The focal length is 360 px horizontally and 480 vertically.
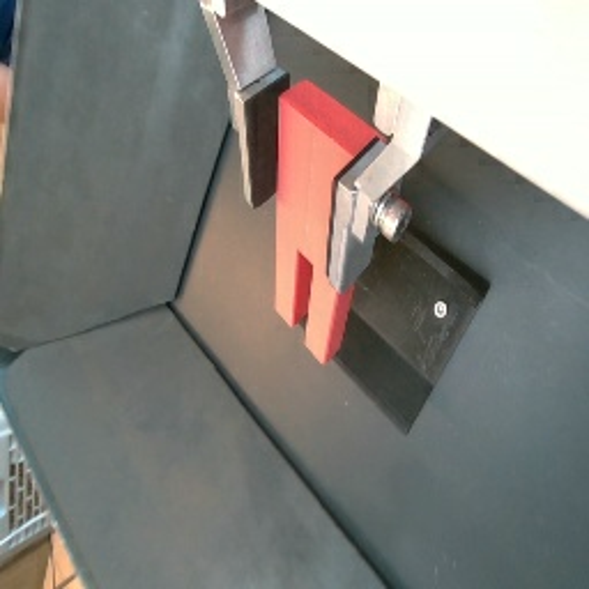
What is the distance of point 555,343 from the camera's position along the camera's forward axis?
0.259m

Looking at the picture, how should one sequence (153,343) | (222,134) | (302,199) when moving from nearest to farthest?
(302,199) → (222,134) → (153,343)

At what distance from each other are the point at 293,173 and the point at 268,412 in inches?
11.79

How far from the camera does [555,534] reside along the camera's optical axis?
0.883 feet

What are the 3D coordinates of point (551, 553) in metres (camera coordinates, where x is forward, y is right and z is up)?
(0.272, 0.201, -0.148)

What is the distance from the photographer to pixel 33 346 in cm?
47.0

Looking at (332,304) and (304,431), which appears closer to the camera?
(332,304)

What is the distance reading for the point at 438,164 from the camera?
292mm

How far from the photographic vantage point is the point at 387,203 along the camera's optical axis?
0.333 ft

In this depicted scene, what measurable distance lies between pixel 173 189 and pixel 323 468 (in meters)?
0.286

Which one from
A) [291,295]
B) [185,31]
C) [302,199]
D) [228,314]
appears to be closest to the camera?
[302,199]

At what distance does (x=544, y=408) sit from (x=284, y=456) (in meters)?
0.244

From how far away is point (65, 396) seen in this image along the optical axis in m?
0.435

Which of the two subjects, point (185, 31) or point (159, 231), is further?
point (159, 231)

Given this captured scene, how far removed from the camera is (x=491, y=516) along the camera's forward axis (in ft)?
0.956

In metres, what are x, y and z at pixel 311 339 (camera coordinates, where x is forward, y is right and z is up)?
(0.188, 0.013, -0.018)

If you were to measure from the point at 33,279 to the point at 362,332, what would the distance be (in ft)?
1.305

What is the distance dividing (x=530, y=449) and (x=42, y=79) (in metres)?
0.510

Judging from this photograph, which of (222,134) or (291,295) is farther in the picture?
(222,134)

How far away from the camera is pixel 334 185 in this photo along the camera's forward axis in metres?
0.114

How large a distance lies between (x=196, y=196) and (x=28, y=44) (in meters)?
0.190

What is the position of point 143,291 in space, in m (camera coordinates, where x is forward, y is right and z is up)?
(0.459, -0.184, 0.003)

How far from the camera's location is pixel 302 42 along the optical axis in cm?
34.6
